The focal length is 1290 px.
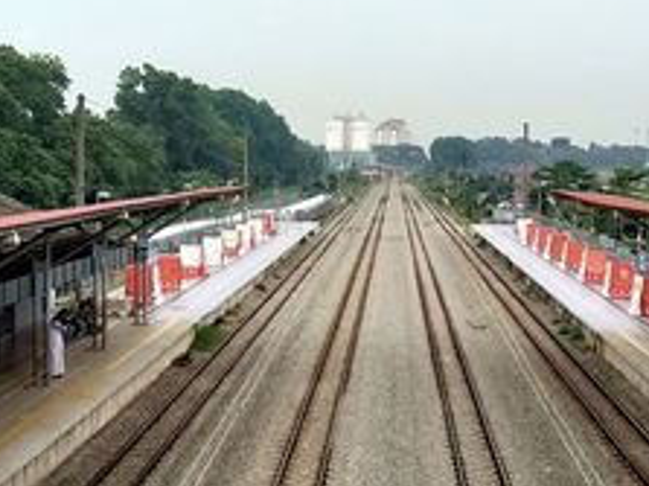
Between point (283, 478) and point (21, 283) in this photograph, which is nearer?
point (283, 478)

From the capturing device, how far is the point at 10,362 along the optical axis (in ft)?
92.4

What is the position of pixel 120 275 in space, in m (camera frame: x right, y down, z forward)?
(-7.71, 1.22, 48.82)

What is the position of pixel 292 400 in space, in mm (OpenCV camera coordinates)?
(-644, 3160, 25815)

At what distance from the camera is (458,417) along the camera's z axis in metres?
24.0

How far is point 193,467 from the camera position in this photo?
20.1 metres

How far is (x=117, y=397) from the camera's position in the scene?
81.0ft

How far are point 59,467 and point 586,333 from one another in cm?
1894

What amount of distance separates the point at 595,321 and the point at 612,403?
1061 cm

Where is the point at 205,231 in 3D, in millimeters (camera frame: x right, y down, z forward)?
(-5172, -495, 55895)

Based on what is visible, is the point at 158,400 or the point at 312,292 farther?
the point at 312,292

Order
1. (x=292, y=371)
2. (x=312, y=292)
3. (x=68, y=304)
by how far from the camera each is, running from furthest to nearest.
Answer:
(x=312, y=292)
(x=68, y=304)
(x=292, y=371)

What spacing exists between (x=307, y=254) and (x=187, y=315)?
3033cm

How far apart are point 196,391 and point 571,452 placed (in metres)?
8.72

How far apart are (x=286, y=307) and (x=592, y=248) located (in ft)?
38.9

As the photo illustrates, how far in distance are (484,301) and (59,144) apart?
36.9m

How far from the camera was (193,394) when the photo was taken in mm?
26384

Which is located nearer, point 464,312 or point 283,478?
point 283,478

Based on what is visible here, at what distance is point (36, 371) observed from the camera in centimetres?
2612

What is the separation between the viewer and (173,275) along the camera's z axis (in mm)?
42070

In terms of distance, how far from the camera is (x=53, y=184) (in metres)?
63.5

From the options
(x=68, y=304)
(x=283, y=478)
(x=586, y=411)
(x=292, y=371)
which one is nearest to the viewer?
(x=283, y=478)

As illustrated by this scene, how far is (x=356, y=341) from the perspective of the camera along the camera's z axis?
112 feet
